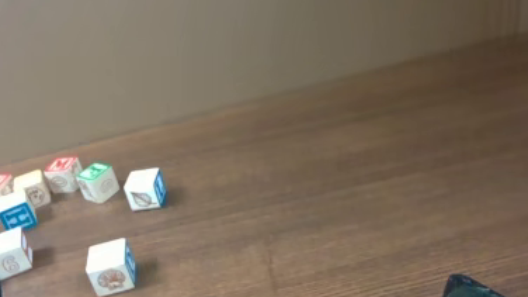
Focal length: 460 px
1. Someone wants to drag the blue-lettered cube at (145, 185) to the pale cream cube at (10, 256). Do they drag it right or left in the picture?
left
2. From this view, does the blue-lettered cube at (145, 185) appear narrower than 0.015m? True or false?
False.
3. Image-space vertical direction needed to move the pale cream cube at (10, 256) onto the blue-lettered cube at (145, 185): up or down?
up
